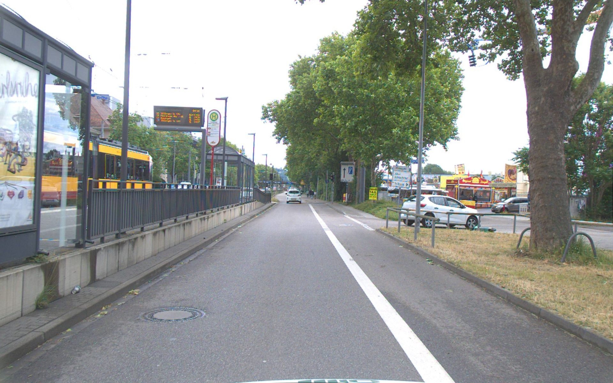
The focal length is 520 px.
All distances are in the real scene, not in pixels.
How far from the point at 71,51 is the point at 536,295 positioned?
712cm

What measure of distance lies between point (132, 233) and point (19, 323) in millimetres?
4640

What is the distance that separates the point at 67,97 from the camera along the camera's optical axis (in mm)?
6789

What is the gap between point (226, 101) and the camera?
73.4ft

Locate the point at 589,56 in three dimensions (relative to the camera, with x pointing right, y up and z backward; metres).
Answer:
(7.04, 3.17, -13.03)

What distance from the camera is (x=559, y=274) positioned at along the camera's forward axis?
9311mm

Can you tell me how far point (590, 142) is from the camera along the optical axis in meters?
33.5

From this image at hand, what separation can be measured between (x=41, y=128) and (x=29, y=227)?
111cm

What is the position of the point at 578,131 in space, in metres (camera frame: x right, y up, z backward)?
(17.20, 3.49, -33.15)

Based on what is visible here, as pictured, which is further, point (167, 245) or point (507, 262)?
point (167, 245)

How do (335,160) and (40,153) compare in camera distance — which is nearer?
(40,153)

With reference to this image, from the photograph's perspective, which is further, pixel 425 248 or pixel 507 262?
pixel 425 248

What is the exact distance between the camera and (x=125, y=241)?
29.0 feet

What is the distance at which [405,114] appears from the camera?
34.6 m

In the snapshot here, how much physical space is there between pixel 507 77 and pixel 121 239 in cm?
1573

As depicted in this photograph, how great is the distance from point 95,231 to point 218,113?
42.6 ft

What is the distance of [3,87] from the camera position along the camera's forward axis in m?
5.26

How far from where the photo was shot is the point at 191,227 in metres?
14.3

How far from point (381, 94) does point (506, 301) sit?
28.7 meters

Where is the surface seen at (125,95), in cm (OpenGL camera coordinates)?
(-345, 164, -955)

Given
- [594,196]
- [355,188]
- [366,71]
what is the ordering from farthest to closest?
[355,188]
[594,196]
[366,71]

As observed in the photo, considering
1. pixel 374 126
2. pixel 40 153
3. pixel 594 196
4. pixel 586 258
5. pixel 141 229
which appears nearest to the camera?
pixel 40 153

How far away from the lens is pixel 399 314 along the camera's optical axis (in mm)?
6422
